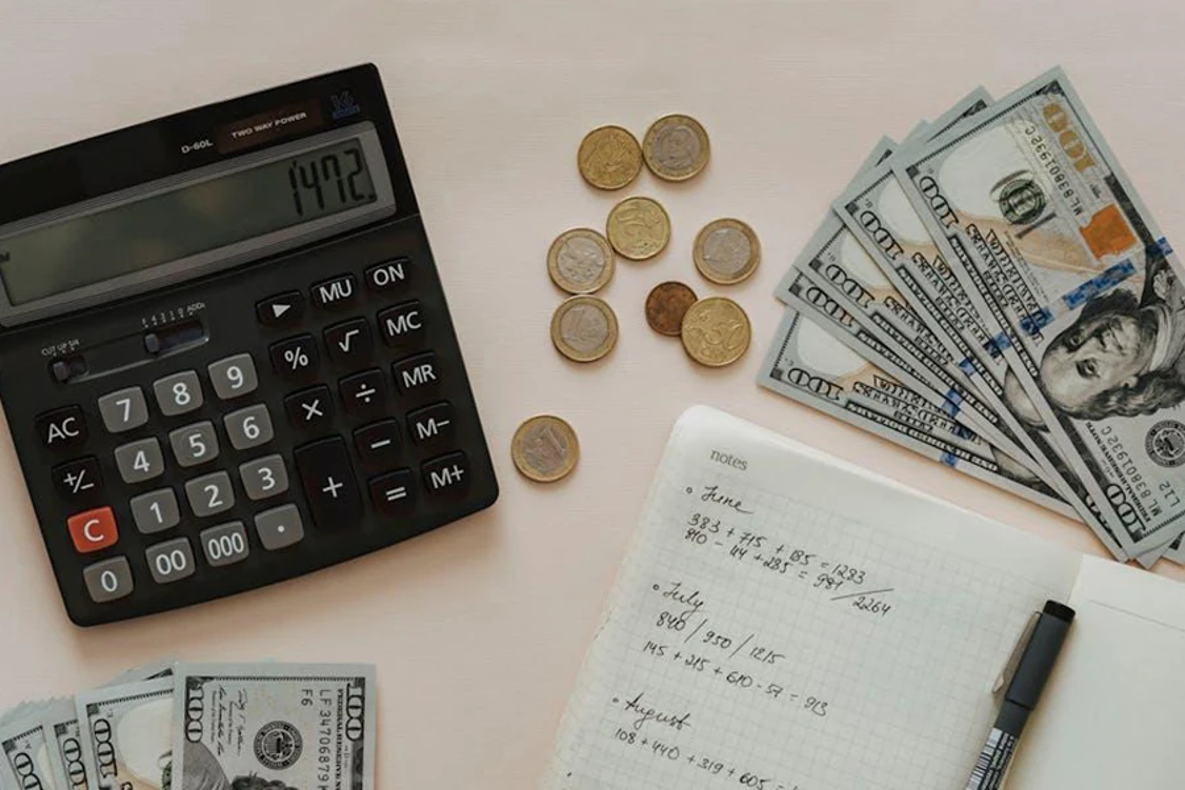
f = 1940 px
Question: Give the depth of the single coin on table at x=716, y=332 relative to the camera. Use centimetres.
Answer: 66.5 cm

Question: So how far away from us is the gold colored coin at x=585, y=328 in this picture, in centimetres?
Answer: 66.4 cm

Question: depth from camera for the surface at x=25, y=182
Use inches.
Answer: 25.2 in

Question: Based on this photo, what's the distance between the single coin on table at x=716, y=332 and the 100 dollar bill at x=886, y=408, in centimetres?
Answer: 6.4 cm

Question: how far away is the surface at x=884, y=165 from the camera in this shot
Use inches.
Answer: 26.2 in

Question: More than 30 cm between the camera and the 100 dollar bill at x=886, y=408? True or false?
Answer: true

